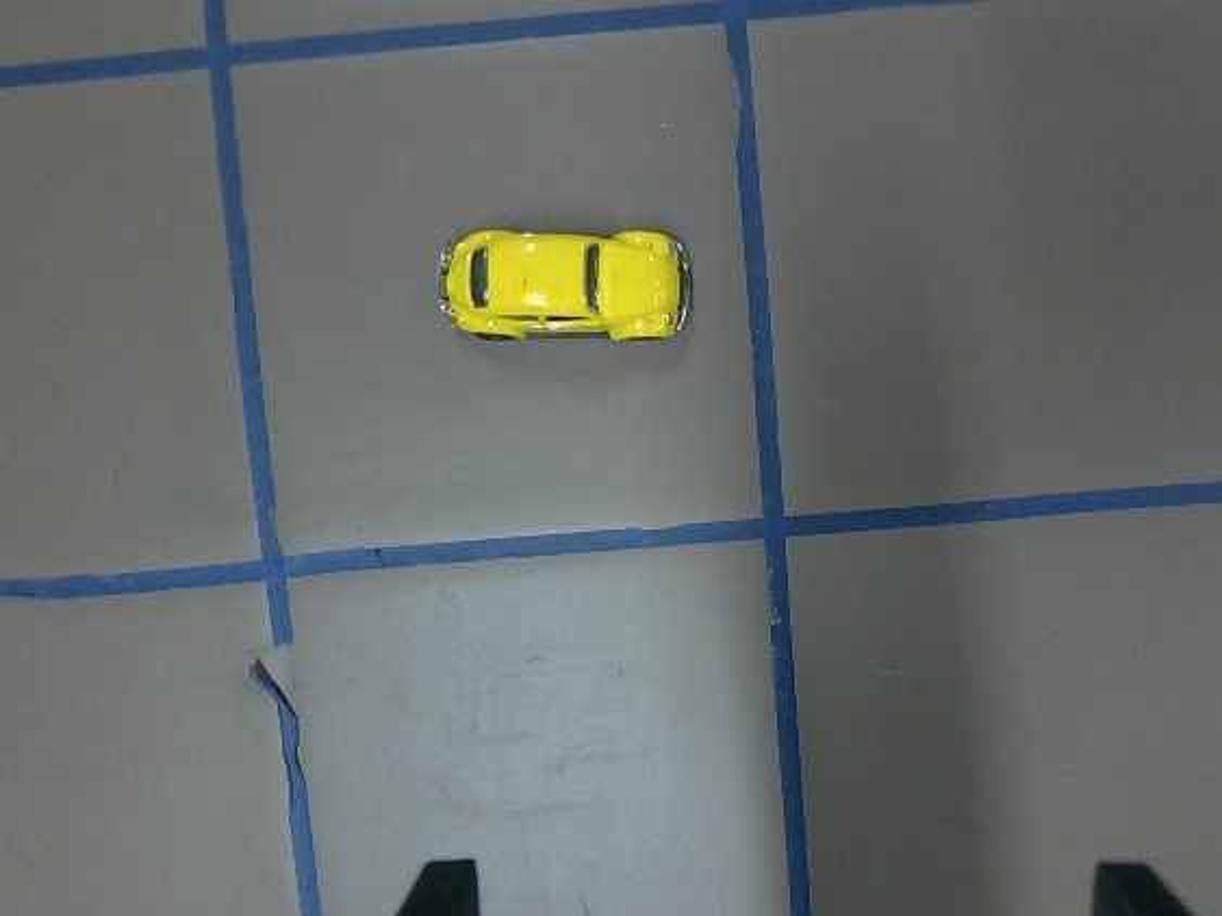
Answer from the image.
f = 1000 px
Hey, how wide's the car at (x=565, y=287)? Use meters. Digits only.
0.04
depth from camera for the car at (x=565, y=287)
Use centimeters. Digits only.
45
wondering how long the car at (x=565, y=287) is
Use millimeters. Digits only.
113
